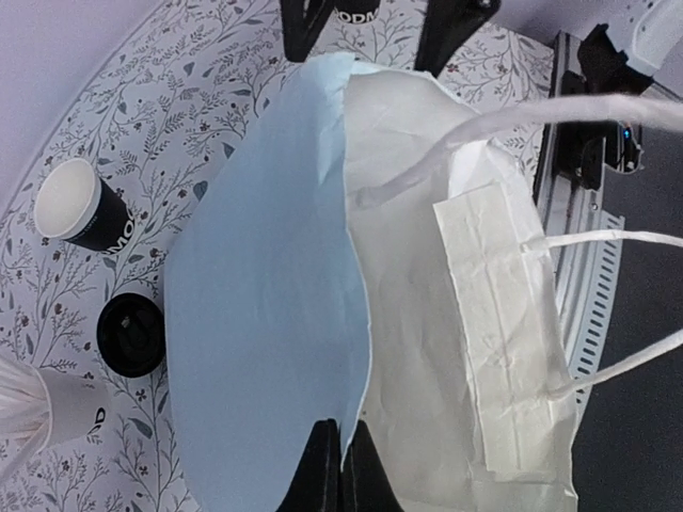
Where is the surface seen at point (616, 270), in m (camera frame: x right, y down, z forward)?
(0.327, 0.023, 0.343)

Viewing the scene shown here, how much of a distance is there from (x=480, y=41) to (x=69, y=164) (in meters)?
0.567

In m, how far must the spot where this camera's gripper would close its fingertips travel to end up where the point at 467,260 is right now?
0.131

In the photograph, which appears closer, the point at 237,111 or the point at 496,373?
the point at 496,373

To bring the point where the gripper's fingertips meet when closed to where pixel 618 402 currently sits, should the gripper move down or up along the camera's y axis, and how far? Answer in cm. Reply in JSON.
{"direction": "down", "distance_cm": 11.7}

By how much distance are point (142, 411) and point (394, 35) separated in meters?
0.586

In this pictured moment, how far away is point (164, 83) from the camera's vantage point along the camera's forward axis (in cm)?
46.4

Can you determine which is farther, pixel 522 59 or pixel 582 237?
pixel 522 59

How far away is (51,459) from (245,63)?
0.602m

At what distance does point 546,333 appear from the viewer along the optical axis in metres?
0.182

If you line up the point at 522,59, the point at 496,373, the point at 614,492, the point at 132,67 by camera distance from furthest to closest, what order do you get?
the point at 132,67 → the point at 522,59 → the point at 614,492 → the point at 496,373

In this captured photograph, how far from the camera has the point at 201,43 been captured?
1.599 ft

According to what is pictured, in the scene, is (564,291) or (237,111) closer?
(564,291)

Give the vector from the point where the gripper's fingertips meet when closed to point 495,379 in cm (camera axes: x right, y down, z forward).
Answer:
(9.0, 2.2, 9.4)

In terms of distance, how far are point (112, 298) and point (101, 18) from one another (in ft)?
1.680

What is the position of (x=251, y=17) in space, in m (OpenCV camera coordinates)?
(-0.142, -0.380, 0.498)

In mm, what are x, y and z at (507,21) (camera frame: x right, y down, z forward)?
(292, -396, 497)

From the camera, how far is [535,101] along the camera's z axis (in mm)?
418

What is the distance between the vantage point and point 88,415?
283mm

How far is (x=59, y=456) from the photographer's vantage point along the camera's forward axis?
1.021ft

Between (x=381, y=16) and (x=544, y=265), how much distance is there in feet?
1.559

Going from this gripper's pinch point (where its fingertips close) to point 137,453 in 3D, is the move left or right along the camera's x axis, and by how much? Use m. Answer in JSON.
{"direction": "left", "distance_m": 0.221}

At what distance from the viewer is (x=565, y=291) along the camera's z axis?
0.341 metres

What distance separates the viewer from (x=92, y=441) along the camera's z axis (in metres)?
0.318

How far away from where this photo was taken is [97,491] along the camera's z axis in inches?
11.76

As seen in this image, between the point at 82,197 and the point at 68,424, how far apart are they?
22.6cm

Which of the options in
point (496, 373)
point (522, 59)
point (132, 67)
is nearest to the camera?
point (496, 373)
